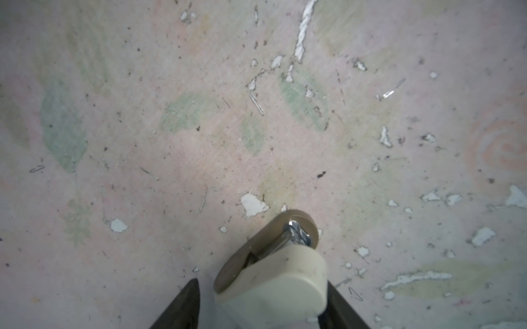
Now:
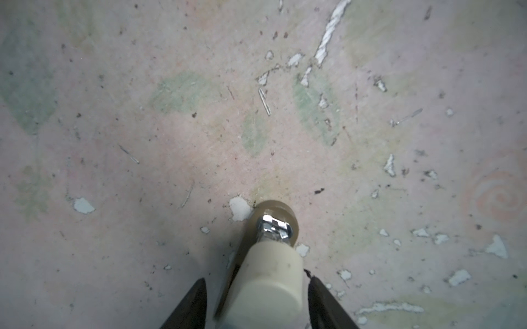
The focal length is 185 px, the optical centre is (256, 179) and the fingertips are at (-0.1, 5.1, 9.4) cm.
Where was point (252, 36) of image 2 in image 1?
[236, 50]
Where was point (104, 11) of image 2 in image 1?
[114, 60]
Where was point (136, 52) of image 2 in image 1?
[144, 86]
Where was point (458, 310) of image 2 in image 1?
[489, 270]
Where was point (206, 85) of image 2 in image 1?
[204, 101]
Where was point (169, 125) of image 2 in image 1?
[179, 142]
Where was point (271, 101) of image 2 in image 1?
[263, 102]
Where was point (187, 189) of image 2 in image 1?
[202, 195]
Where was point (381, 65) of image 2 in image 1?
[357, 48]
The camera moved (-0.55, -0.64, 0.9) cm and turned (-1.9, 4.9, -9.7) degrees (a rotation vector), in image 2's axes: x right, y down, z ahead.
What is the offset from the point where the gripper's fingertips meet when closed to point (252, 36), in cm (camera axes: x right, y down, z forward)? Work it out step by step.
Same point in image 1: (236, 50)
Lens distortion: small
Without the rotation = (236, 50) rotated by (1.9, -4.9, 9.7) degrees = (243, 37)
Parallax in x = 243 - 252 = -9 px, too small to triangulate
Depth ~ 8.5 cm
Right of the camera ~ -0.2 cm
Down from the camera ~ -6.1 cm
From the fingertips = (right, down, depth) - fingertips = (-0.2, -6.1, 8.5) - (-0.1, 5.1, 9.4) = (-0.1, -11.2, -0.9) cm
Would closing now pinch that exact spot? no
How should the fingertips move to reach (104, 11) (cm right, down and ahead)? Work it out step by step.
Same point in image 1: (114, 60)
Lens distortion: small
Without the rotation = (114, 60) rotated by (1.9, -4.9, 9.7) degrees = (109, 16)
Parallax in x = 109 - 104 = 5 px, too small to triangulate
Depth ~ 8.6 cm
Right of the camera ~ -7.0 cm
Down from the camera ~ -7.3 cm
From the fingertips = (right, down, depth) - fingertips = (-7.0, -7.3, 8.6) - (-0.1, 5.1, 9.4) = (-6.9, -12.4, -0.8) cm
Would closing now pinch that exact spot? no
